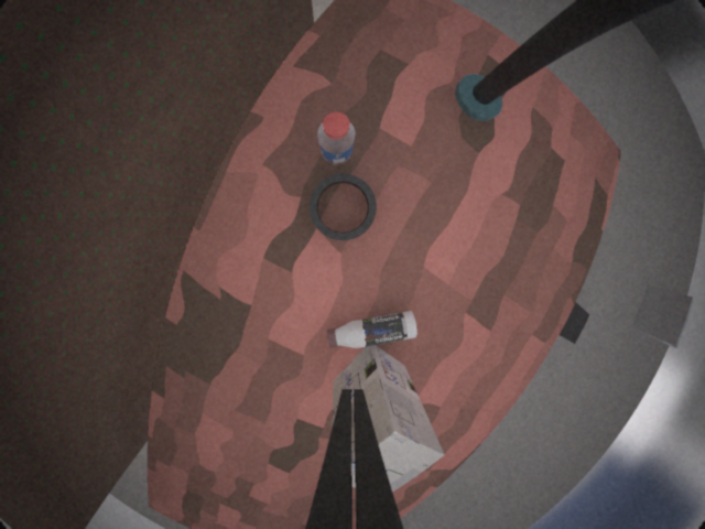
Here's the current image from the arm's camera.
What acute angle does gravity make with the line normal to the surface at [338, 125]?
0 deg
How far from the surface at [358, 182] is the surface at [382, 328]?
22cm
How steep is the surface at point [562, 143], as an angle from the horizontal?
0 deg
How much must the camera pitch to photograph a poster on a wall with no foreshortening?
80 deg
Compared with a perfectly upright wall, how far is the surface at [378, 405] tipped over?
0 deg
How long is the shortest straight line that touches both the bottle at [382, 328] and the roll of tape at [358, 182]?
13cm
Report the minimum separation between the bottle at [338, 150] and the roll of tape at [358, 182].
2cm
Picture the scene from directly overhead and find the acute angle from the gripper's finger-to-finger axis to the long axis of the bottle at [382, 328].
8 deg
